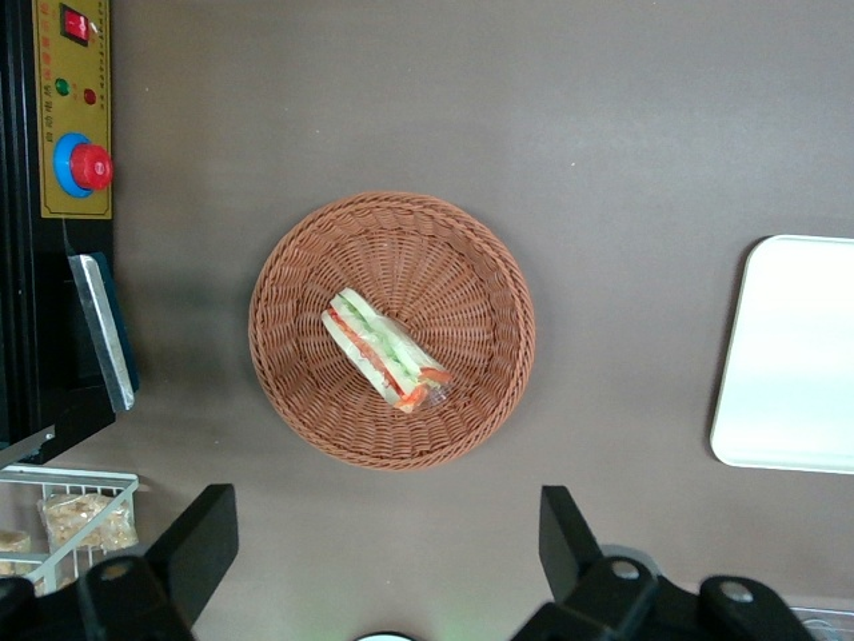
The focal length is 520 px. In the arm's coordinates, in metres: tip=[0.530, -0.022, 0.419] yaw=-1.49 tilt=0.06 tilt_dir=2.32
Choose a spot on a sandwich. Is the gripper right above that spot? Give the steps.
Sandwich: pixel (387, 349)
Going straight down, the gripper lands at: (433, 301)
Error right in the picture ≈ -0.042 m
Error up in the picture ≈ -0.034 m
Picture right, in the arm's axes = (cos(yaw), sin(yaw)) = (cos(-1.49), sin(-1.49)) = (0.081, -0.997)
Picture up, in the arm's axes = (-sin(yaw), cos(yaw)) = (0.997, 0.081)
Move = error right × picture right + error up × picture up = -0.042 × (0.081, -0.997) + (-0.034) × (0.997, 0.081) = (-0.037, 0.039) m
Target = tip + move = (0.530, -0.022) + (-0.037, 0.039) = (0.493, 0.017) m
Distance to move = √((-0.037)² + 0.039²) = 0.054 m
Lined up (within 0.02 m)? 0.054 ≥ 0.02, so no
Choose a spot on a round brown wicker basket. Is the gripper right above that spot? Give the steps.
Round brown wicker basket: pixel (441, 255)
Going straight down, the gripper lands at: (433, 301)
Error right in the picture ≈ 0.008 m
Error up in the picture ≈ 0.049 m
Picture right, in the arm's axes = (cos(yaw), sin(yaw)) = (cos(-1.49), sin(-1.49)) = (0.081, -0.997)
Picture up, in the arm's axes = (-sin(yaw), cos(yaw)) = (0.997, 0.081)
Move = error right × picture right + error up × picture up = 0.008 × (0.081, -0.997) + 0.049 × (0.997, 0.081) = (0.050, -0.004) m
Target = tip + move = (0.530, -0.022) + (0.050, -0.004) = (0.580, -0.026) m
Distance to move = √(0.050² + (-0.004)²) = 0.050 m
Lined up (within 0.02 m)? 0.050 ≥ 0.02, so no
